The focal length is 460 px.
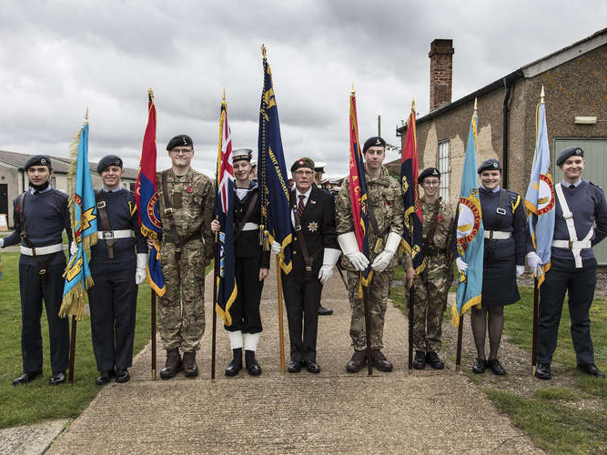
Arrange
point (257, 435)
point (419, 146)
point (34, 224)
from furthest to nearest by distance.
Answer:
point (419, 146) > point (34, 224) > point (257, 435)

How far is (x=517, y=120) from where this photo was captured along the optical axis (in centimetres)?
967

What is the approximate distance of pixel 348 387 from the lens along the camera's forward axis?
3945 millimetres

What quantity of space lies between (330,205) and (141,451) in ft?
8.48

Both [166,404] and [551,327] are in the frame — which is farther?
[551,327]

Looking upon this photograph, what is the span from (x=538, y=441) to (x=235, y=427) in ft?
6.70

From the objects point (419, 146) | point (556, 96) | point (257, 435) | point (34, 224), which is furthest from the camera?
point (419, 146)

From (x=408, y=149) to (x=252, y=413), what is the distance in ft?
9.18

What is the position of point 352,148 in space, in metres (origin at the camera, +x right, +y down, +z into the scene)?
(0.45, -0.73, 4.24)

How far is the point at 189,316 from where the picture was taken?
4297mm

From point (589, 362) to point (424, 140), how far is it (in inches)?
454

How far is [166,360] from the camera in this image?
180 inches

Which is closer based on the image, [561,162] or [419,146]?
[561,162]

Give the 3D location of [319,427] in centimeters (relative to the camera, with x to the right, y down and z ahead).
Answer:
(11, 141, 323)

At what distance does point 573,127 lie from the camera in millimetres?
9585

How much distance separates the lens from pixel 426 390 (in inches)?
152

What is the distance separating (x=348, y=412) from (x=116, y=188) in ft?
9.41

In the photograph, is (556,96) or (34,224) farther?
(556,96)

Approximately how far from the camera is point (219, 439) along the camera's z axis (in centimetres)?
306

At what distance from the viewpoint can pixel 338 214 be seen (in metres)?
4.40

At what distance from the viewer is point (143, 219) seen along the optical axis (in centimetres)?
410

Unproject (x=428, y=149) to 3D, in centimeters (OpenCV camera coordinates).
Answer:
(399, -250, 1475)

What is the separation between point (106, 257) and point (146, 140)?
3.82 ft
